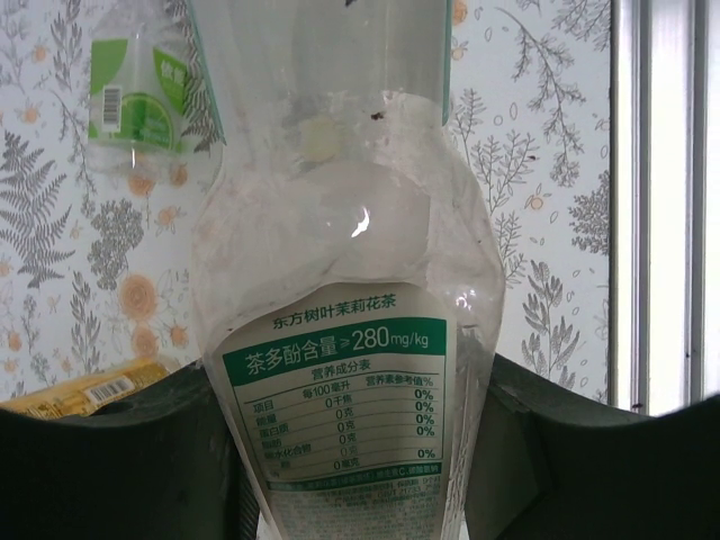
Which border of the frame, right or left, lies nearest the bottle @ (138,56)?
Left
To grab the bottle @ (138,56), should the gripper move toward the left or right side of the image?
Left
